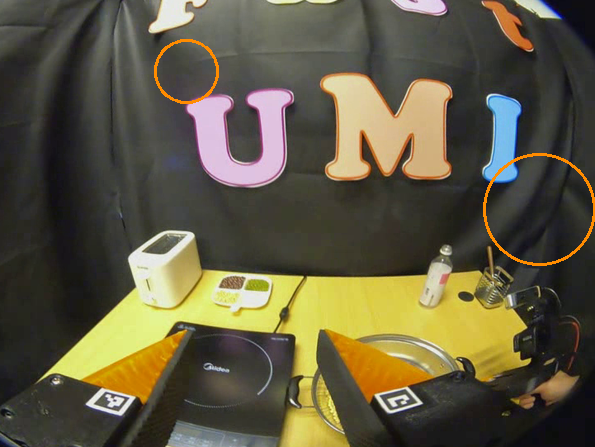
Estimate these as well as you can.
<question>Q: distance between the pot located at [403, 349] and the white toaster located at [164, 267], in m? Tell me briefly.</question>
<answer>Approximately 0.553 m.</answer>
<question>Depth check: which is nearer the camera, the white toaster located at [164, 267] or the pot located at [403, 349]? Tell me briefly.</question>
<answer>the pot</answer>
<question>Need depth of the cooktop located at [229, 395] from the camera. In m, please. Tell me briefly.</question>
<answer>The camera is 0.322 m from the cooktop located at [229, 395].</answer>
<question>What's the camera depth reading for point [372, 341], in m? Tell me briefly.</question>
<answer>0.420 m, roughly.</answer>
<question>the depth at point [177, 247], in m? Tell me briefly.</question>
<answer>That's 0.618 m.</answer>
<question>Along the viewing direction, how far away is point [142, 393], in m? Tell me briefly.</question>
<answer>Around 0.068 m.</answer>
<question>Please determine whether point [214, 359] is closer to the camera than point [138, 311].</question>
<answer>yes</answer>
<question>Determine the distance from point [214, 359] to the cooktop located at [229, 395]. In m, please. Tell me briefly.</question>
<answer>~0.094 m</answer>
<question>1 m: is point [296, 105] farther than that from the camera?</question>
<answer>no</answer>
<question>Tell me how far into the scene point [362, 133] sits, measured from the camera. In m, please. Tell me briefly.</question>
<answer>The depth is 0.606 m.</answer>
